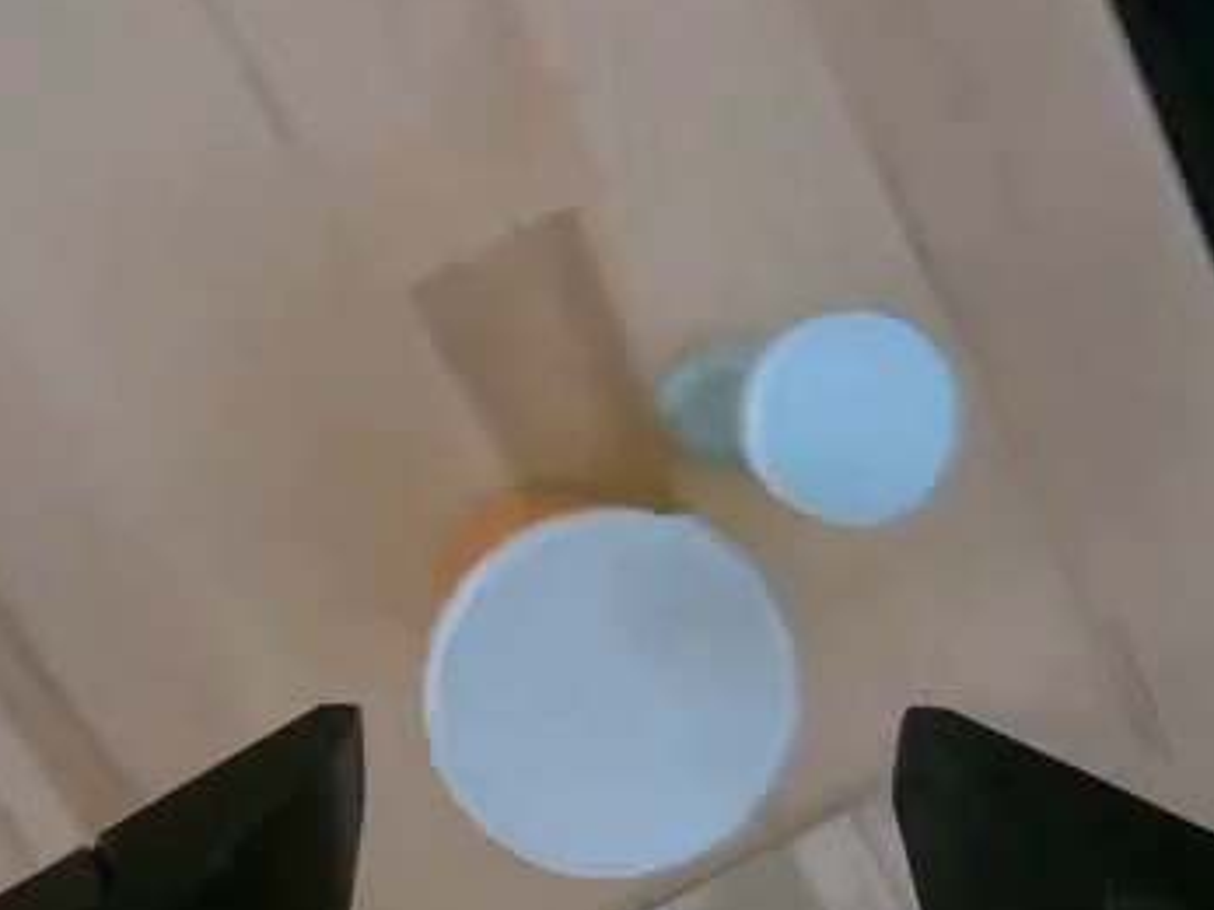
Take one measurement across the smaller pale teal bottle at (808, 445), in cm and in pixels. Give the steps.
Actual span ≈ 2.4 cm
Endpoints: (808, 320), (808, 516)
Apparent span = 516 − 320 = 196 px
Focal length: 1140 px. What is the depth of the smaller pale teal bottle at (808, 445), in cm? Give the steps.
Distance from the camera = focal length × actual span / apparent span = 1140 × 2.4 / 196 = 14.0 cm
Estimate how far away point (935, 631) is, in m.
0.209
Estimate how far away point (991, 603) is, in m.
0.209
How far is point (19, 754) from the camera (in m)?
0.189
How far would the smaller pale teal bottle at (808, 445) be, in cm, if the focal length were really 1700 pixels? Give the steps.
Distance from the camera = focal length × actual span / apparent span = 1700 × 2.4 / 196 = 20.8 cm
